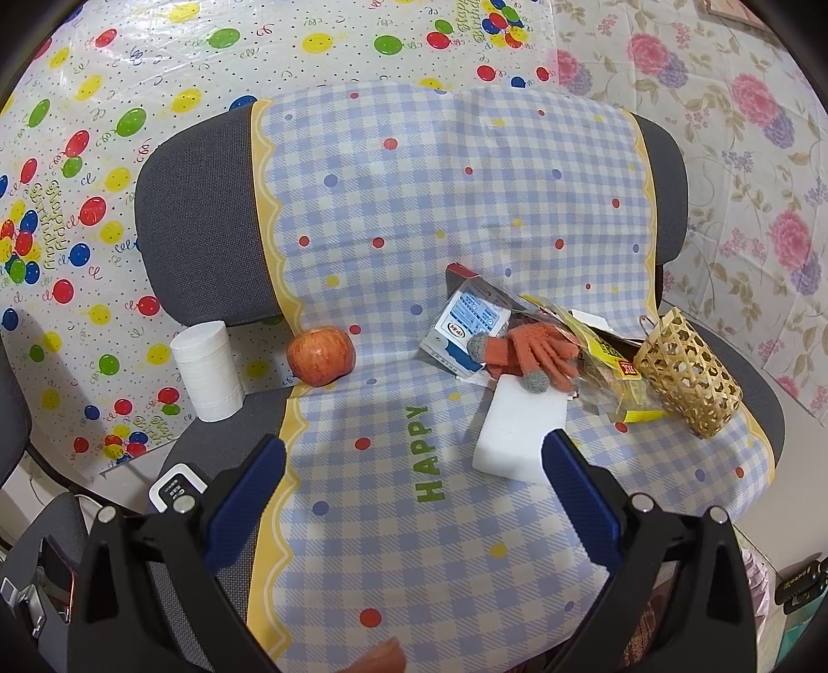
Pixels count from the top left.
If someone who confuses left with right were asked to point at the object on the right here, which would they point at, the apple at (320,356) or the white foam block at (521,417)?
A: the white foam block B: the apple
B: the apple
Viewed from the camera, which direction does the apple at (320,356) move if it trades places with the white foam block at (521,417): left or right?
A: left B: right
B: right
